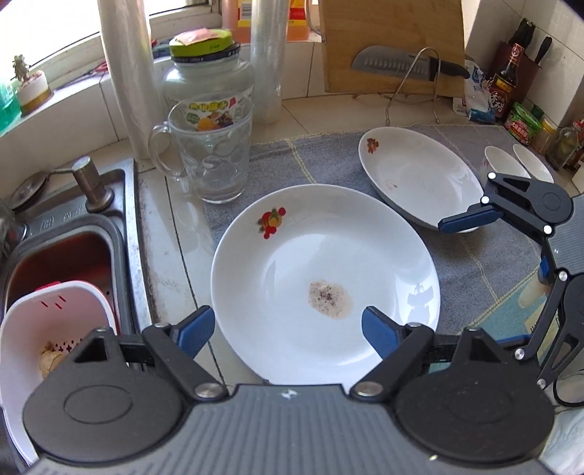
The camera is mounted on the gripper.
Measured in 3D, the distance from the spot at x=518, y=265 to the spot at x=395, y=52 is 363 mm.
The spot at x=395, y=52 has a depth from the camera of 327 mm.
Seen from the camera, the spot at x=457, y=61 lies at a depth of 385 mm.
From where the picture was taken, the spot at x=104, y=341 is about 80 mm away.
Checking the spot at x=518, y=265 against the spot at x=162, y=429, the farther from the camera turns out to be the spot at x=518, y=265.
By my estimate, the spot at x=187, y=395 is 58 mm from the camera.
The camera is separated from the spot at x=442, y=420 by 40 mm.
A straight line from the spot at x=104, y=341 to the spot at x=187, y=395 would be 49 mm long.
